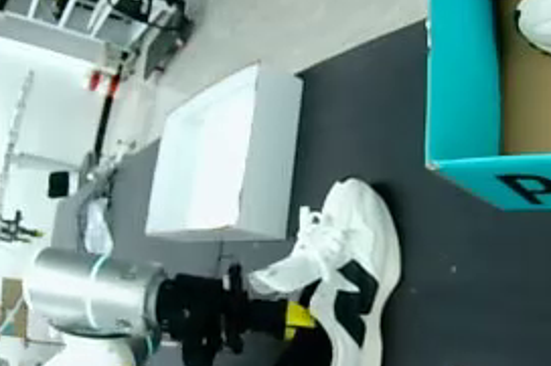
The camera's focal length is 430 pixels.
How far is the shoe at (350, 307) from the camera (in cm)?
54.5
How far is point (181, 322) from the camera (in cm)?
47.1
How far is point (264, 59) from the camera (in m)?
2.375
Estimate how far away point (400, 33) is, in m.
0.586
